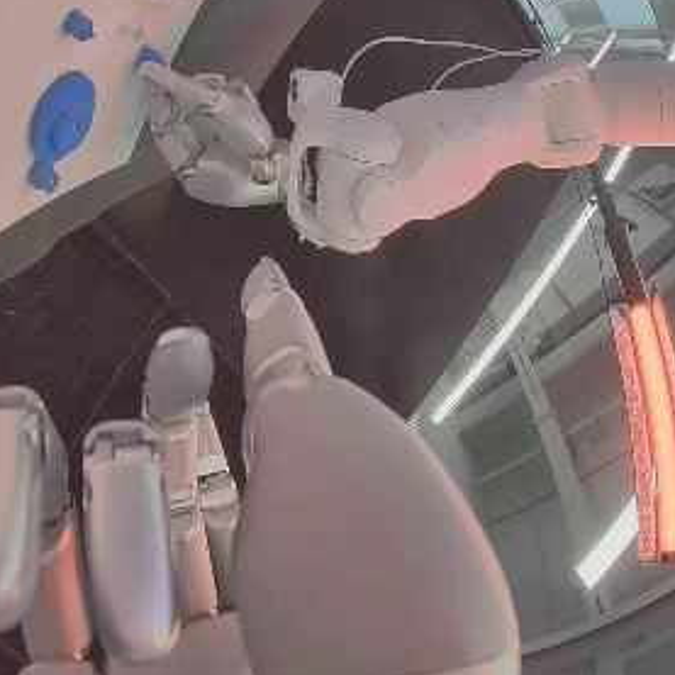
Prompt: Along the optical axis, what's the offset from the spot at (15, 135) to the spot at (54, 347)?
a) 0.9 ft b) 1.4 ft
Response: b)

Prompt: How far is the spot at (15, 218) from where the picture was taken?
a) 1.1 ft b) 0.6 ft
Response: b)

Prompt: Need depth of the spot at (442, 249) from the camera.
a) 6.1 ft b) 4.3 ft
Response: b)

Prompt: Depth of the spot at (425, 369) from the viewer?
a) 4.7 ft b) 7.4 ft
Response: a)

